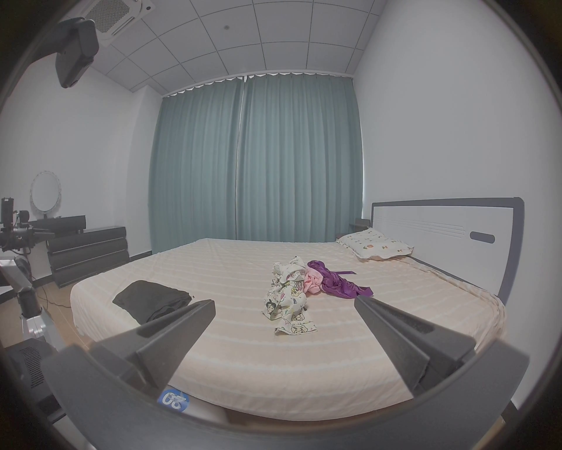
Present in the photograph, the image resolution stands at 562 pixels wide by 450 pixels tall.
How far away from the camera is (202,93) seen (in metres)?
1.821

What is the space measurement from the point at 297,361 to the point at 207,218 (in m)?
2.092

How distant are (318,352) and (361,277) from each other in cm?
53.9

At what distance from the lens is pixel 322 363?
0.916 feet

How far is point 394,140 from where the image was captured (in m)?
1.093

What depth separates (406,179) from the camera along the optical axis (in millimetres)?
1013

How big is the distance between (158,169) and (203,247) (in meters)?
1.859

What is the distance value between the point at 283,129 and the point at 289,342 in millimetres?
2179

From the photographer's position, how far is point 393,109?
39.59 inches

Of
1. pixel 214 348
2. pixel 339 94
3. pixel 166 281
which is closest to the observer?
pixel 214 348

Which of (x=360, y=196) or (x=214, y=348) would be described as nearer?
(x=214, y=348)

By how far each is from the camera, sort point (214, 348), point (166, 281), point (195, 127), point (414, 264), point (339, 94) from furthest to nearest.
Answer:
point (195, 127) → point (339, 94) → point (414, 264) → point (166, 281) → point (214, 348)

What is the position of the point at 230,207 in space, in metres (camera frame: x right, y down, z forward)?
(-0.680, -0.243, 1.996)

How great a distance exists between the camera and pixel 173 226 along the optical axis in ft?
6.870

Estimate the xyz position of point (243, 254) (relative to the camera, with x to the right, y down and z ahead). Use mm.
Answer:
(-290, 226, 1173)

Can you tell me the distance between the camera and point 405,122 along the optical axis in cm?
89.6

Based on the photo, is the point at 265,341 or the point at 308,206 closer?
the point at 265,341

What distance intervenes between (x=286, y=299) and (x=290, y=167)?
5.666 feet

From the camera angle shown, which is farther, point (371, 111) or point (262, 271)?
point (371, 111)

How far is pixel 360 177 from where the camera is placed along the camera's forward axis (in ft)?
5.995

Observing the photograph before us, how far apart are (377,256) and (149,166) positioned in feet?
10.915

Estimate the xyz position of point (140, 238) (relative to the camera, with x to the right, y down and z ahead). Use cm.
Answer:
(-230.9, 21.4, 194.5)

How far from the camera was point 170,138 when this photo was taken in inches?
76.16
